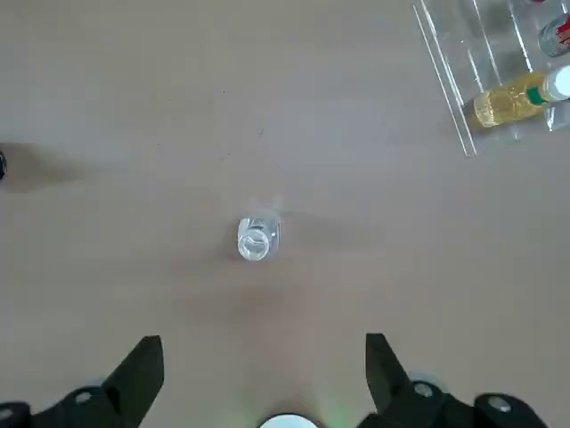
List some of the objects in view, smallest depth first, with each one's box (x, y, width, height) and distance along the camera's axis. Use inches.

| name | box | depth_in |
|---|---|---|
| clear bottle | [238, 210, 43, 51] | 18.2 |
| clear bottle | [472, 66, 98, 62] | 19.6 |
| clear plastic tray | [414, 0, 156, 156] | 23.8 |

